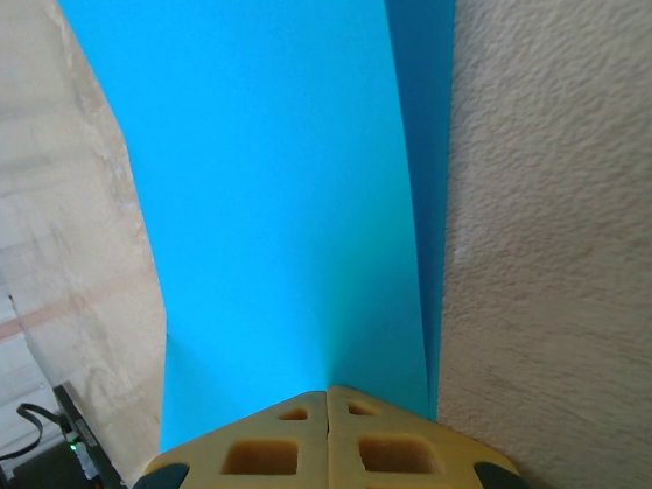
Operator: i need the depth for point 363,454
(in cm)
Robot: 7.0
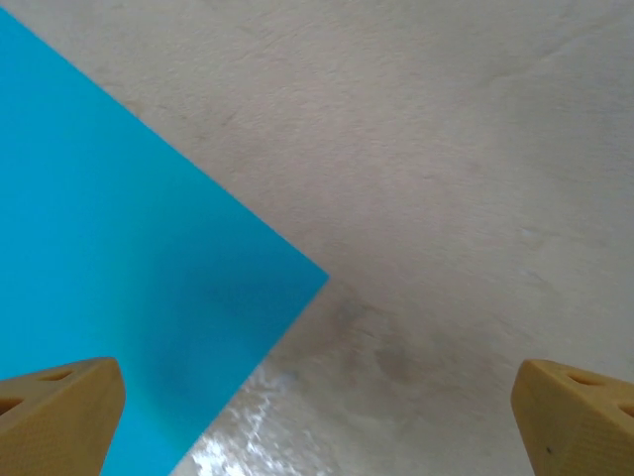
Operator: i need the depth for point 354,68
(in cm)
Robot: 12.6
